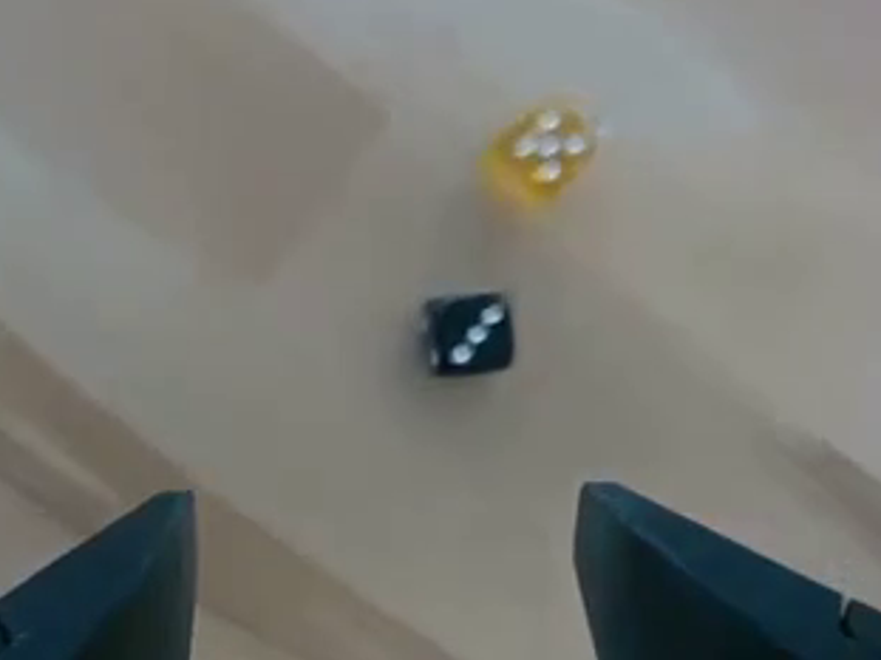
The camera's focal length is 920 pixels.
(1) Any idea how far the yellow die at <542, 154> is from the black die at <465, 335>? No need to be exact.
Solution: Best guess: 4 centimeters.
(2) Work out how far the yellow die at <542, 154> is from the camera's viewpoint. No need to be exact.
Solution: Maybe 16 centimeters.
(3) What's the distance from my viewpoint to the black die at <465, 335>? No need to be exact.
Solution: Around 16 centimeters.
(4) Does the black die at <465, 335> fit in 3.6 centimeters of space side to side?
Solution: Yes.
